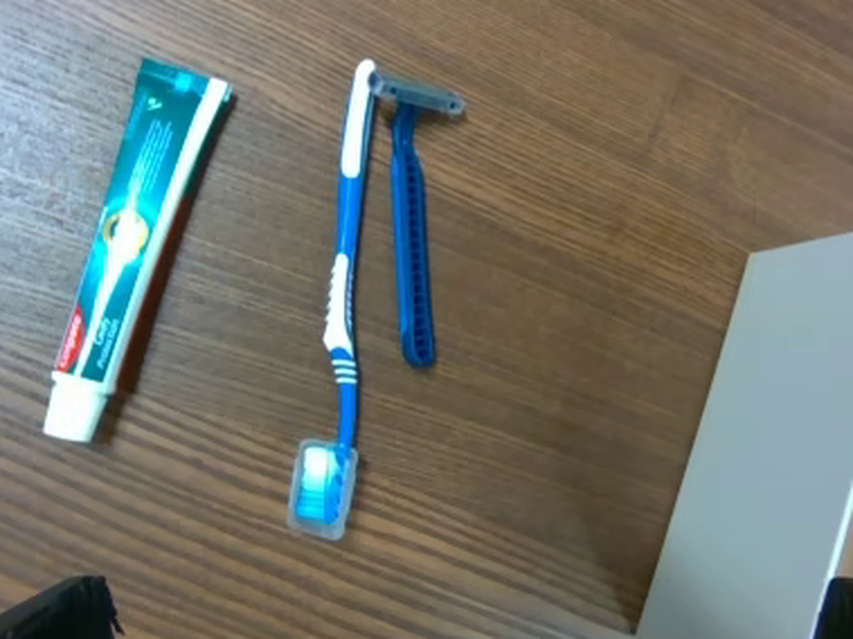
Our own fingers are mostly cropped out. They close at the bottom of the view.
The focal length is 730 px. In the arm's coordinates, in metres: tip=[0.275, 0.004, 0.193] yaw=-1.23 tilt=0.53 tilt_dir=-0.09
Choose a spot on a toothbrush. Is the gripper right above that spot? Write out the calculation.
Toothbrush: at (325, 466)
Going straight down, the gripper lands at: (347, 452)
Error right in the picture: about -0.008 m
Error up in the picture: about -0.006 m
Picture right, in the arm's axes = (cos(yaw), sin(yaw)) = (cos(-1.23), sin(-1.23)) = (0.334, -0.942)
Picture up, in the arm's axes = (-sin(yaw), cos(yaw)) = (0.942, 0.334)
Move = error right * picture right + error up * picture up = -0.008 * (0.334, -0.942) + (-0.006) * (0.942, 0.334) = (-0.008, 0.006) m
New position = tip + move = (0.275, 0.004) + (-0.008, 0.006) = (0.267, 0.010) m
Length of the move = sqrt((-0.008)^2 + 0.006^2) = 0.010 m
Lined up (within 0.02 m)? 0.010 < 0.02, so yes
